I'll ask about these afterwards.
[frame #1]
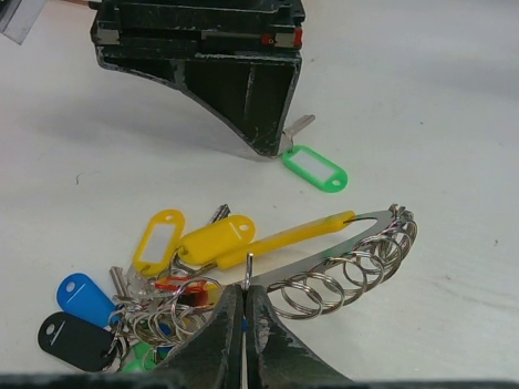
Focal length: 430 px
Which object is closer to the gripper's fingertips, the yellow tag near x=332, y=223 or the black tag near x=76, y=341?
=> the yellow tag
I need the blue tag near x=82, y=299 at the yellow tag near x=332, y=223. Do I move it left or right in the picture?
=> right
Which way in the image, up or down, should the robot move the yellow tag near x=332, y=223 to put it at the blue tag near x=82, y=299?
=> down
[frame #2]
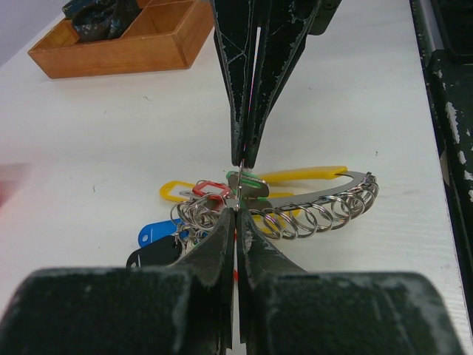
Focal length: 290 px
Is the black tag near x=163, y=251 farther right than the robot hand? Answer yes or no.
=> no
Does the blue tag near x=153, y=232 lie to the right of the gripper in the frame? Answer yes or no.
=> no
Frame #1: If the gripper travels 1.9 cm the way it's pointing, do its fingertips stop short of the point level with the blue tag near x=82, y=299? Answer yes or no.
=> yes
